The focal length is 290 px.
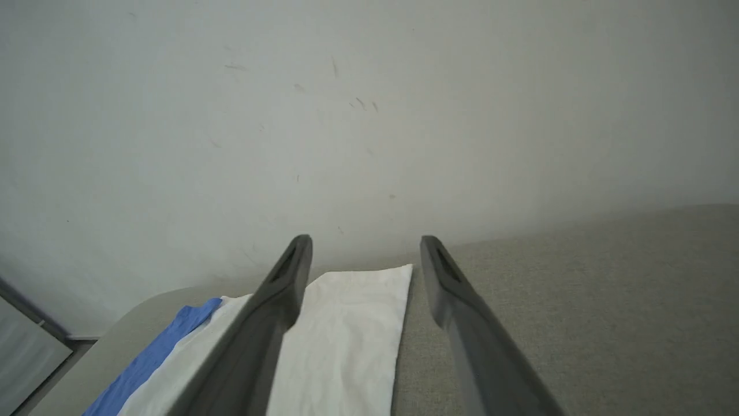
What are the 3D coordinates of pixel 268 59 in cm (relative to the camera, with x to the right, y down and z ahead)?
(-14.5, -21.3, 40.7)

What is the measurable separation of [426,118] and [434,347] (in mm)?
295

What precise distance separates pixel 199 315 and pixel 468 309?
19.37 inches

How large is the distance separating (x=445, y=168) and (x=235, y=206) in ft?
1.367

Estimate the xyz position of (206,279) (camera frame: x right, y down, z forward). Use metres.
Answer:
(-0.427, 0.191, 0.744)

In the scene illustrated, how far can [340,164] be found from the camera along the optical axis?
1.559ft

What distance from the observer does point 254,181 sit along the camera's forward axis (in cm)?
53.1

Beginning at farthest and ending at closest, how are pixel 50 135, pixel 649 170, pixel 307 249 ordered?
pixel 50 135, pixel 649 170, pixel 307 249

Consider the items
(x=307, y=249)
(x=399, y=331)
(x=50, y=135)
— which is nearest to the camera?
(x=307, y=249)

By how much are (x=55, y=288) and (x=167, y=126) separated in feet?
3.434

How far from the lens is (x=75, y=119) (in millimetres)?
540

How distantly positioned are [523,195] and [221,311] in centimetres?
49.1

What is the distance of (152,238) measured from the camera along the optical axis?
0.696m

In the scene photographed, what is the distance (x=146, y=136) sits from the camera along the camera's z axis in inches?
20.76

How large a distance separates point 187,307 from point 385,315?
370 mm

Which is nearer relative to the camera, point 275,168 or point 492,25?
point 492,25

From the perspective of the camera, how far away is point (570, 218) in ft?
1.437

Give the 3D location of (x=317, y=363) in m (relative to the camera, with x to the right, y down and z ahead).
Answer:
(-0.052, 0.160, 0.287)

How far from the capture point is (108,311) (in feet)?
3.255

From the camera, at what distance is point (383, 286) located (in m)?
0.354

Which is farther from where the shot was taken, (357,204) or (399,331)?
(357,204)

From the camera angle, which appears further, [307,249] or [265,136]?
[265,136]

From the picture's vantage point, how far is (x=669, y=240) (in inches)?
10.95
